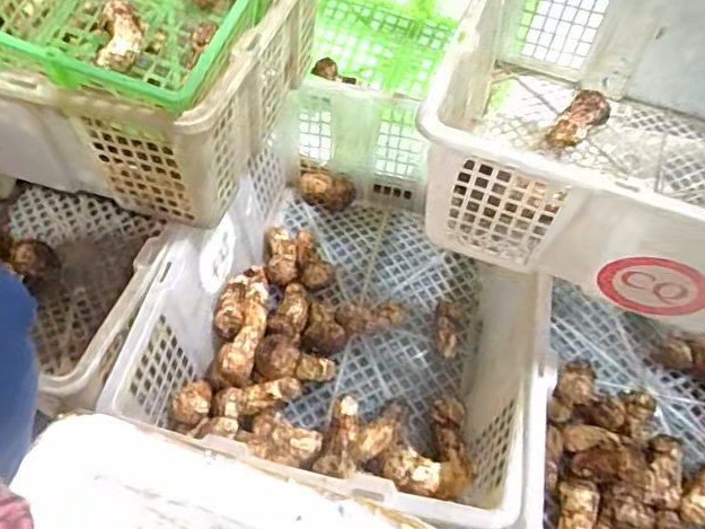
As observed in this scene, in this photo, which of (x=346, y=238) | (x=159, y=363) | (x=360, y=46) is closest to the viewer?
(x=159, y=363)

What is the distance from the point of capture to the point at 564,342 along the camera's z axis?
0.736 meters

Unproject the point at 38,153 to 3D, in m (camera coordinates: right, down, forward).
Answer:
(-0.299, -0.105, 0.595)

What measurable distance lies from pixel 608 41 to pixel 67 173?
0.590 meters

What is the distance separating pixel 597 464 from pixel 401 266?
317 millimetres

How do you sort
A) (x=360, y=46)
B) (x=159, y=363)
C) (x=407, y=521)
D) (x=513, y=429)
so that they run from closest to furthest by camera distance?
(x=407, y=521)
(x=513, y=429)
(x=159, y=363)
(x=360, y=46)

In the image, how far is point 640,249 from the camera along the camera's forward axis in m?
0.491

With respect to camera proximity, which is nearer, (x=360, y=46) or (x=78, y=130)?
(x=78, y=130)

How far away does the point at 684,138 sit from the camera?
2.290ft

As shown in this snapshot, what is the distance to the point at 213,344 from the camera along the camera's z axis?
684 mm

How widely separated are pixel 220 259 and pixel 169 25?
248 millimetres

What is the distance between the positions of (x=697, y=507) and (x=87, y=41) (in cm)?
74.2

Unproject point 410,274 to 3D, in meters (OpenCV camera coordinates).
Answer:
(0.072, 0.013, 0.788)

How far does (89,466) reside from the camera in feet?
1.194

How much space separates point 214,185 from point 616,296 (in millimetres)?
377

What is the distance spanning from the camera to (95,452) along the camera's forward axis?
0.360m

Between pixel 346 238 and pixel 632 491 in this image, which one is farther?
pixel 346 238

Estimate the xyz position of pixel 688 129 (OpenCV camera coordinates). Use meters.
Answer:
(0.375, -0.151, 0.704)

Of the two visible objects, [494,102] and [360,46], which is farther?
[360,46]

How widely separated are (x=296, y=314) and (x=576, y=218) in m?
0.337

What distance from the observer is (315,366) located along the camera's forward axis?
0.656 meters

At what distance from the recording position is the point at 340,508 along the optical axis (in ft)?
1.128

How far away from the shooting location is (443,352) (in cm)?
71.0
